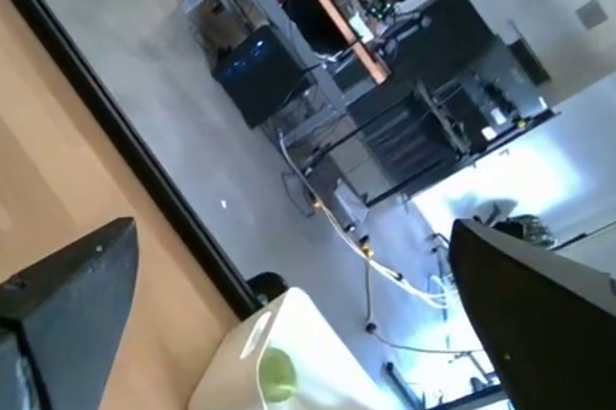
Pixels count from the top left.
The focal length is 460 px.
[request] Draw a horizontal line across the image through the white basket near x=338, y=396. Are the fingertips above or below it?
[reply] The fingertips appear above the white basket near x=338, y=396 in the image.
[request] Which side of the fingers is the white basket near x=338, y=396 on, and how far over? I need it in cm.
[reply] For the white basket near x=338, y=396: 6.0 centimetres to the right.
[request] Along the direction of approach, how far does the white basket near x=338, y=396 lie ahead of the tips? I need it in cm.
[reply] 24.6 centimetres in the pointing direction.
